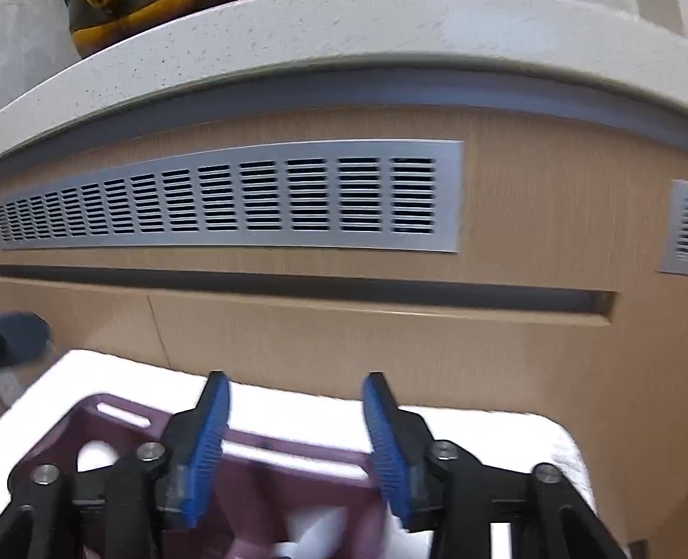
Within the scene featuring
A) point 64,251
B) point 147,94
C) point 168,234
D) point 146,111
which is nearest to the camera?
point 147,94

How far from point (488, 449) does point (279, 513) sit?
18.6 centimetres

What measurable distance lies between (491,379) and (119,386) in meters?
0.371

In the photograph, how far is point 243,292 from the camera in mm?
316

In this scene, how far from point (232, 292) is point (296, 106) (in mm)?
173

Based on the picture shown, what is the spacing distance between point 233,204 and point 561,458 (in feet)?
1.204

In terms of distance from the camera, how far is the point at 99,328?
37.0 cm

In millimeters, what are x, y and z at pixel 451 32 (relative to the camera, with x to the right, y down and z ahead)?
(68, -144, 172)

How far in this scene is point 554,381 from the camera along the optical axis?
0.925 ft

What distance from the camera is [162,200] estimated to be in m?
0.280

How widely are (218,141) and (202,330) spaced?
183 mm

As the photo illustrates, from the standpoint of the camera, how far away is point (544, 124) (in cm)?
20.5

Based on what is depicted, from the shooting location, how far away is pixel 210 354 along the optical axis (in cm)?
34.7

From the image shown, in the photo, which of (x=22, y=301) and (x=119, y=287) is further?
(x=22, y=301)

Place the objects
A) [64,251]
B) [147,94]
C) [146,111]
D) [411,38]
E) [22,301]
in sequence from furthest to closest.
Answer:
[22,301], [64,251], [146,111], [147,94], [411,38]

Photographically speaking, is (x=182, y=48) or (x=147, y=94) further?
(x=147, y=94)

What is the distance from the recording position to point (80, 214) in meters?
0.303

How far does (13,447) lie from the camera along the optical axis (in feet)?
0.718

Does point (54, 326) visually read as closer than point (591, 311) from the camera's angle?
No

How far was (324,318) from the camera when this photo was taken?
0.301 metres

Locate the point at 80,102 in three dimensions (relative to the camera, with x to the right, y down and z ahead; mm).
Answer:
(-220, -157, 226)

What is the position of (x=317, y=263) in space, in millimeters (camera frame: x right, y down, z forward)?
(-21, -12, 280)

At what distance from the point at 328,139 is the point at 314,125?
0.046 ft
